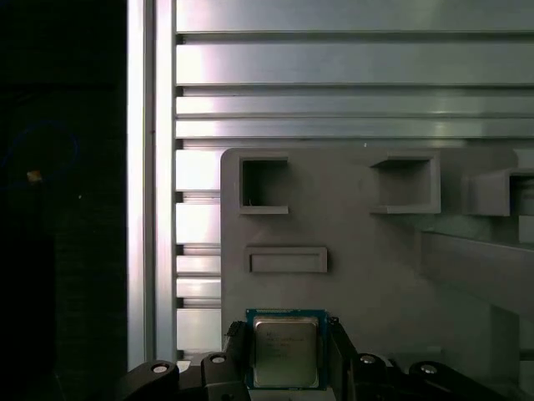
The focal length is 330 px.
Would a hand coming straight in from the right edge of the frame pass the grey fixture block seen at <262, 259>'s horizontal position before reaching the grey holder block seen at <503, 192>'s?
no
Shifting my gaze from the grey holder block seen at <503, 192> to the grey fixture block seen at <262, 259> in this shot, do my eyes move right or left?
left
